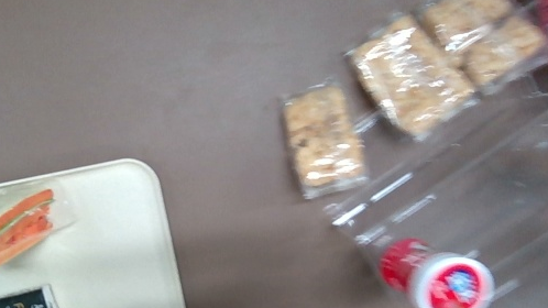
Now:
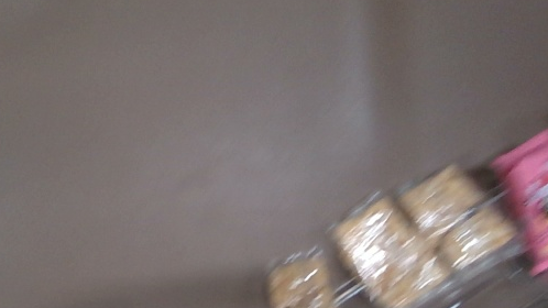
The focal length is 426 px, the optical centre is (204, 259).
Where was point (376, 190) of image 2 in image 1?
[394, 11]
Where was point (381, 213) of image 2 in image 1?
[402, 32]
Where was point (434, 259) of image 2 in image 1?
[458, 75]
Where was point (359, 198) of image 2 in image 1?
[378, 19]
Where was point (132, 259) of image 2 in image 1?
[136, 96]
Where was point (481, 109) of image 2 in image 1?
out of view
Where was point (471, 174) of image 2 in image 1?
out of view
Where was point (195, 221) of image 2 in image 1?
[203, 51]
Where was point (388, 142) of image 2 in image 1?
out of view
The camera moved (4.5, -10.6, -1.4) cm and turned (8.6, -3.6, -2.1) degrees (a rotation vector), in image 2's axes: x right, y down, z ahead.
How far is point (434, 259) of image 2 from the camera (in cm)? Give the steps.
Same point in image 1: (458, 75)
Lens distortion: small
Without the rotation = (458, 75) rotated by (-8.6, 3.6, 2.1) degrees = (487, 151)
Disparity in y = 151 - 259 = -108 px
Pixels from centre = 151 - 259 = -108 px
Depth = (focal length * move down - pixels from centre * move ahead) / disparity = (426 * (-10.6) - (-108) * (-1.4)) / (-108) = (-4515.6 - 151.2) / (-108) = -4666.8 / (-108) = 43.2 cm
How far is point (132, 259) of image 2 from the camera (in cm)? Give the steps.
Same point in image 1: (136, 96)
Lens distortion: small
Without the rotation = (136, 96) rotated by (-8.6, 3.6, 2.1) degrees = (170, 165)
Disparity in y = 165 - 259 = -94 px
Pixels from centre = 165 - 259 = -94 px
Depth = (focal length * move down - pixels from centre * move ahead) / disparity = (426 * (-10.6) - (-94) * (-1.4)) / (-94) = (-4515.6 - 131.6) / (-94) = -4647.2 / (-94) = 49.4 cm
